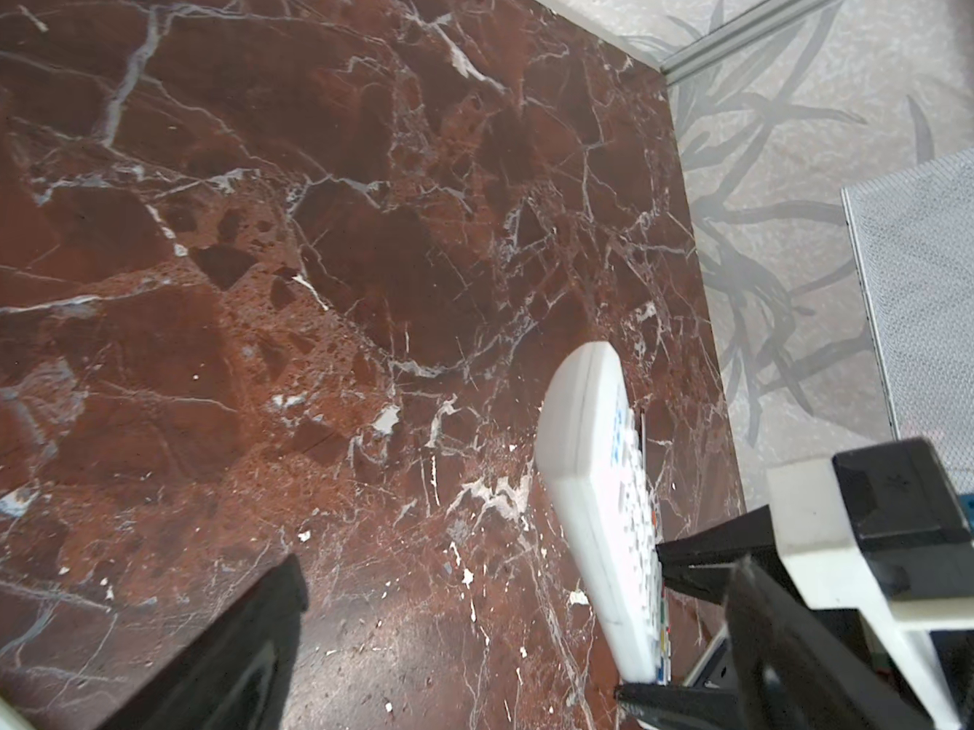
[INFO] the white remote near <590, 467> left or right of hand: Right.
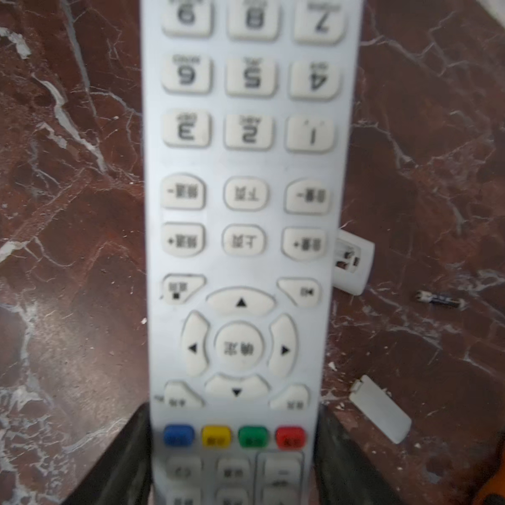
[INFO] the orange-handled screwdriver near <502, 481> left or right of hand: Right.
